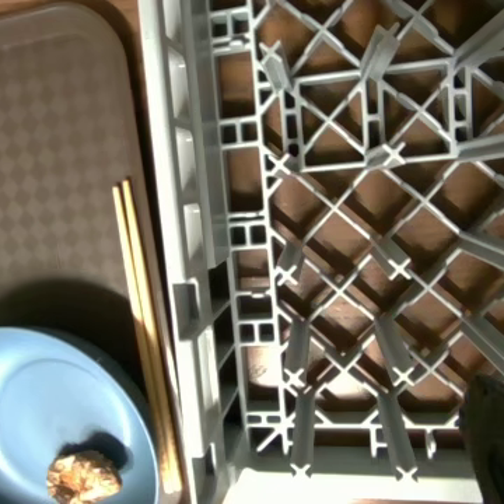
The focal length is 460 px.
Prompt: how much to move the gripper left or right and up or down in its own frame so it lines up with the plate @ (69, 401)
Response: Left 5.1in / down 7.4in

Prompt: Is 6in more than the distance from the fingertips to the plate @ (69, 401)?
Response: No

